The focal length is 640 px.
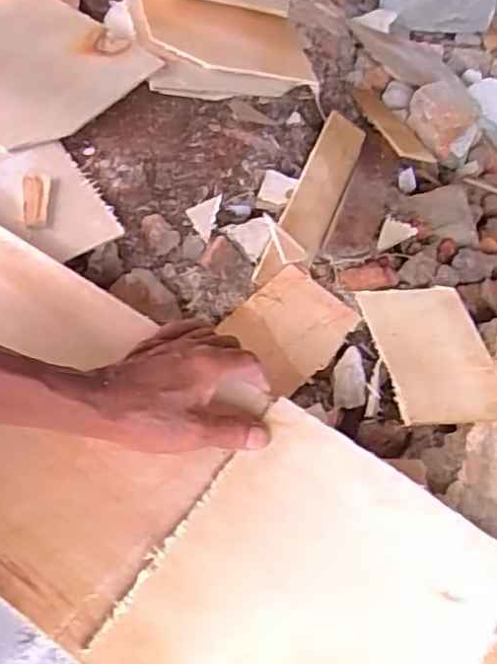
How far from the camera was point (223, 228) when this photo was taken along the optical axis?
2.293 ft

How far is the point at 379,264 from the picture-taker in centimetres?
71.4

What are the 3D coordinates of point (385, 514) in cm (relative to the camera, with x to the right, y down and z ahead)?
(9.2, 12.2, 43.9)

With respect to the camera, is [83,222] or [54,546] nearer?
[54,546]

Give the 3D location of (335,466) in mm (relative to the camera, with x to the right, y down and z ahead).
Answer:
(61, 94, 457)

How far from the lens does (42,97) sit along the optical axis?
69.5cm

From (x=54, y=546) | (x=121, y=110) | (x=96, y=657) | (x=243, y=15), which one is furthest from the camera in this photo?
(x=243, y=15)

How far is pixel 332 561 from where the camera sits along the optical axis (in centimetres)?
41.8

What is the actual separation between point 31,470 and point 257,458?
0.153 meters

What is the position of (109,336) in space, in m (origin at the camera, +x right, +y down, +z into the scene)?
(-0.111, 0.003, 0.511)

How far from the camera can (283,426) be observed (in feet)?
1.531

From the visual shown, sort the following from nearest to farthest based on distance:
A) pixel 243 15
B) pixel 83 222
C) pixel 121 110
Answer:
pixel 83 222
pixel 121 110
pixel 243 15

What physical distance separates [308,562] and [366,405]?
0.657 ft

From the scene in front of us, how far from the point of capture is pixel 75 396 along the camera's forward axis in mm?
397

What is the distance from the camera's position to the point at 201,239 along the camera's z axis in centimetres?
69.1

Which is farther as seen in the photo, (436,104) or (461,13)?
(461,13)

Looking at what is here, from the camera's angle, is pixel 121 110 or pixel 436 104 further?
pixel 436 104

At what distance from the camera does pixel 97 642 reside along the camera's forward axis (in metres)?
0.372

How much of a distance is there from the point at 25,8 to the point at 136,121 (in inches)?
8.63

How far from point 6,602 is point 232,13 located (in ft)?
2.438

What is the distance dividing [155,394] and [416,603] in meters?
0.208

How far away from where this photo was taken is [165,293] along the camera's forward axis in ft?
2.109

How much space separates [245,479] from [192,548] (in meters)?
0.057
